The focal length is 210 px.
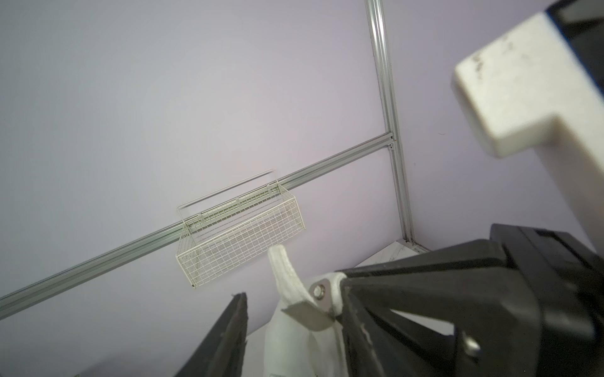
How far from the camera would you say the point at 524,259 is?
7.7 centimetres

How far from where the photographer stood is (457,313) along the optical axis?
0.228ft

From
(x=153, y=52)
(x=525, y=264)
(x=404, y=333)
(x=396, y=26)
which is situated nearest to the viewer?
(x=525, y=264)

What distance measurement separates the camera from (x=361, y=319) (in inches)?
3.03

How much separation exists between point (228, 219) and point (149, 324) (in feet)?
1.111

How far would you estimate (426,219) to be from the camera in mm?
762

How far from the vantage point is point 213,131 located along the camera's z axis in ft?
1.754

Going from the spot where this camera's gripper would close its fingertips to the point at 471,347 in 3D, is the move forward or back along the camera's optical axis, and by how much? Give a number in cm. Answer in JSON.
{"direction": "back", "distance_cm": 2.6}

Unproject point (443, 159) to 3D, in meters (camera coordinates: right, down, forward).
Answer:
(0.430, -0.073, 0.622)

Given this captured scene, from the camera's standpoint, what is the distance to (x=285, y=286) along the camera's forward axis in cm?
9.7

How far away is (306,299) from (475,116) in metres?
0.088

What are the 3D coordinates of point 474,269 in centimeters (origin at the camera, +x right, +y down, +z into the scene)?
(6.6, 2.9, 7.8)

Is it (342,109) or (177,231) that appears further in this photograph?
(342,109)

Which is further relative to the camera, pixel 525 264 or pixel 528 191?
pixel 528 191

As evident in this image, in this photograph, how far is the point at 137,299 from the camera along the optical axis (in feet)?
1.805

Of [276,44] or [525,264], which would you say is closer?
[525,264]

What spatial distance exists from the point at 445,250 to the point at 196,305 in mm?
691

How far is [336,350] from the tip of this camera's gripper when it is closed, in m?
0.031

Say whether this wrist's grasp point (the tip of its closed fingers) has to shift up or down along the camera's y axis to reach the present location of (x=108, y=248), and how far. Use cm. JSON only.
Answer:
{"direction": "down", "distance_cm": 8.9}

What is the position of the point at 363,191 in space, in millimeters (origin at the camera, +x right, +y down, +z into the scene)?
(237, 18, 753)

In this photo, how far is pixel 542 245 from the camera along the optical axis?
8.4cm

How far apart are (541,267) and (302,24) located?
659 millimetres

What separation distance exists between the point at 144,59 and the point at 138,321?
2.006ft

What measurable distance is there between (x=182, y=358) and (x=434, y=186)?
3.005 ft

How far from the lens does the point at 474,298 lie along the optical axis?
0.215 ft

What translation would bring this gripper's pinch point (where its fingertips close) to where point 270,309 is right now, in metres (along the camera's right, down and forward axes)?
(-0.088, 0.334, 0.609)

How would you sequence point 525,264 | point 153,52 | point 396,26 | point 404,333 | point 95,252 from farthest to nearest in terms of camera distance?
point 396,26 → point 95,252 → point 153,52 → point 404,333 → point 525,264
